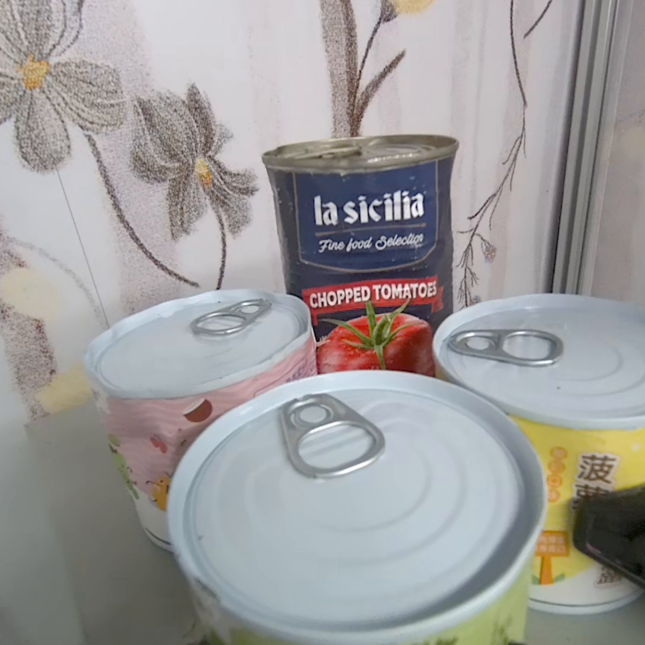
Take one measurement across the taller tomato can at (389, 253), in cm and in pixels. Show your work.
Physical size ≈ 6.3 cm
Edge pixels: (282, 251), (452, 255)
Apparent size = sqrt((452 - 282)^2 + (255 - 251)^2) = 170 px
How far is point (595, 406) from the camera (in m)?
0.116
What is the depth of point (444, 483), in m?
0.098
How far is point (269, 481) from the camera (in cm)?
10.0
